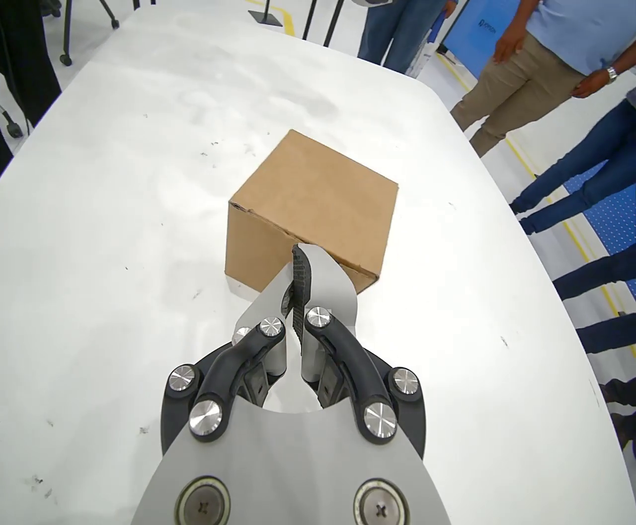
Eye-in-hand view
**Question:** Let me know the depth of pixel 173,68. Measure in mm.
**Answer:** The camera sees pixel 173,68 at a depth of 292 mm.

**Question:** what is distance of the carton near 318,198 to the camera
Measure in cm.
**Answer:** The carton near 318,198 lies at roughly 14 cm from the camera.

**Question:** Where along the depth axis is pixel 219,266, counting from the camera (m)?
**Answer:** Pixel 219,266 has a depth from the camera of 0.18 m.

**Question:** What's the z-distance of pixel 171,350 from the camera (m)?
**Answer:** The camera is separated from pixel 171,350 by 0.15 m.

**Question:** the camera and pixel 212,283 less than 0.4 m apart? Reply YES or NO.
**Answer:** YES.

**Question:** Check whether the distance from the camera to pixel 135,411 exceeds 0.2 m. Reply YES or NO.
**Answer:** NO.

